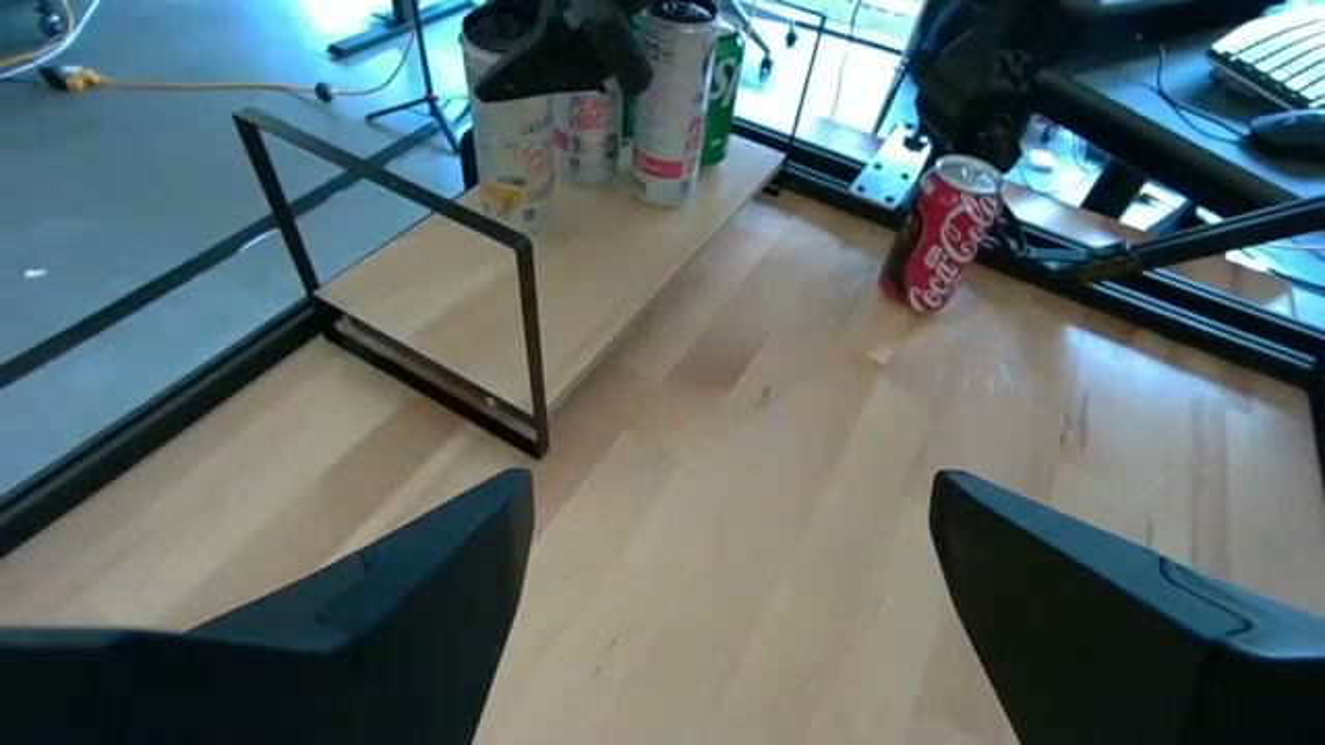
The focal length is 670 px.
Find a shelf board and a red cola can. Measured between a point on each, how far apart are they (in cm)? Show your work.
Shelf board: at (435, 290), depth ≈ 48.3 cm
Red cola can: at (959, 189), depth ≈ 50.5 cm
Offset across the image ≈ 39.6 cm
Depth offset = 50.5 − 48.3 = 2.2 cm
Total distance = √(offset across the image² + depth offset²) = √(39.6² + 2.2²) = 39.7 cm
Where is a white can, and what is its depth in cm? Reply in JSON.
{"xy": [586, 112], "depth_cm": 54.1}
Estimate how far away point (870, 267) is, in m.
0.626
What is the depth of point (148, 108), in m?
2.215
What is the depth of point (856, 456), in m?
0.478
